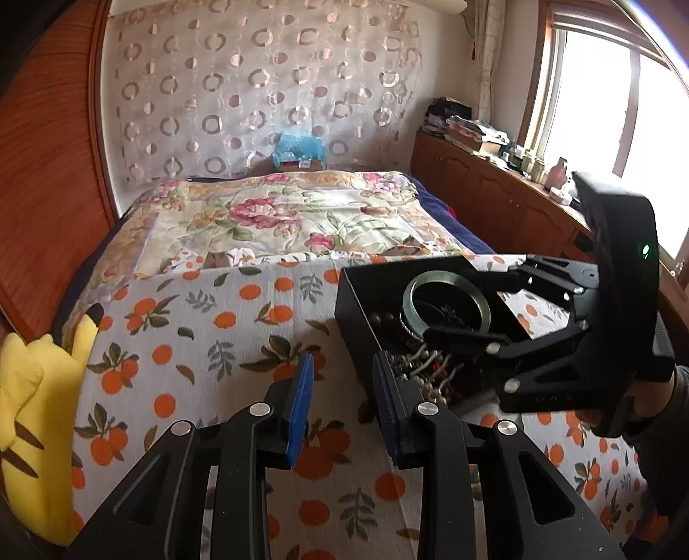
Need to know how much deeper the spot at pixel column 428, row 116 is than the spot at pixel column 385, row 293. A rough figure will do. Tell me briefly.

5 feet, approximately.

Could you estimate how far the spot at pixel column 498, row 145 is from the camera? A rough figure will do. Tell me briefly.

That's 5 feet.

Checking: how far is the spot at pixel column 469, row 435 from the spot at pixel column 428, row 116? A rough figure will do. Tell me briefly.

8 feet

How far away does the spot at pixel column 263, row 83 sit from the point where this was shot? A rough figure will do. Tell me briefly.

Approximately 4 feet.

